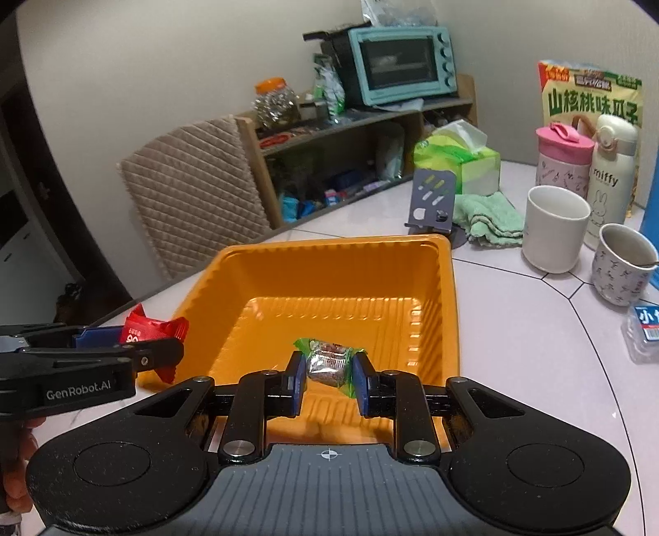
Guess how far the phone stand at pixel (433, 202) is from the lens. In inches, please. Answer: 14.6 inches
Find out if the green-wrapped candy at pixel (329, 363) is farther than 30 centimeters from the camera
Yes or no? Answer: no
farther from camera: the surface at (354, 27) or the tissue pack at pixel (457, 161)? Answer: the surface at (354, 27)
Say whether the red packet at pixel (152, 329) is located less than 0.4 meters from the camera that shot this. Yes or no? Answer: yes
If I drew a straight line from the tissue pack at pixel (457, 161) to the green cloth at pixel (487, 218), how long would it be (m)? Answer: 0.121 meters
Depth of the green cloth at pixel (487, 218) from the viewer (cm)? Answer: 36.2 centimeters
